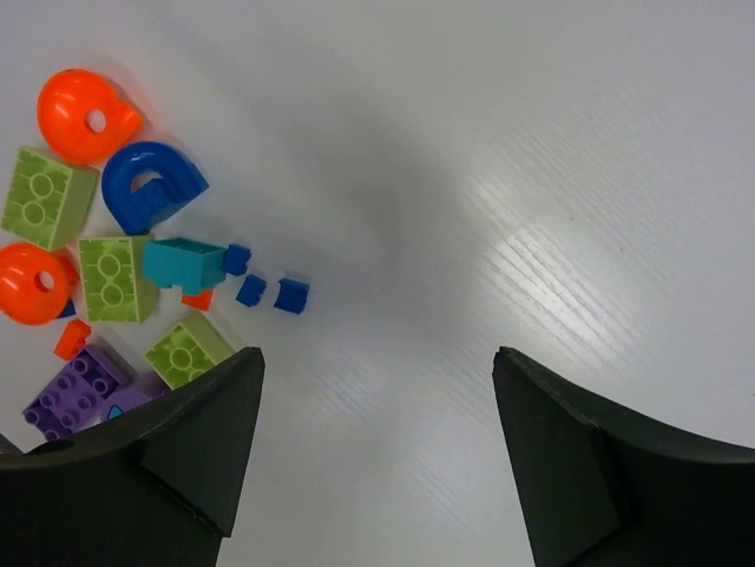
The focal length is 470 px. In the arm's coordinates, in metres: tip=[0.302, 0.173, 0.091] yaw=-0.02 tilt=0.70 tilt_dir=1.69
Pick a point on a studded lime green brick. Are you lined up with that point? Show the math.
Studded lime green brick: at (48, 200)
Spot straight below the gripper: (402, 296)
Gap right in the picture ≈ -0.190 m
Gap up in the picture ≈ 0.055 m
Picture right, in the arm's axes = (cos(yaw), sin(yaw)) = (cos(-0.02), sin(-0.02)) = (1.000, -0.020)
Picture up, in the arm's axes = (-sin(yaw), cos(yaw)) = (0.020, 1.000)
Move = gap right × picture right + gap up × picture up = -0.190 × (1.000, -0.020) + 0.055 × (0.020, 1.000) = (-0.189, 0.059) m
Target = tip + move = (0.302, 0.173) + (-0.189, 0.059) = (0.113, 0.232) m
Length of the move = √((-0.189)² + 0.059²) = 0.198 m
Lined up (within 0.02 m)? 0.198 ≥ 0.02, so no
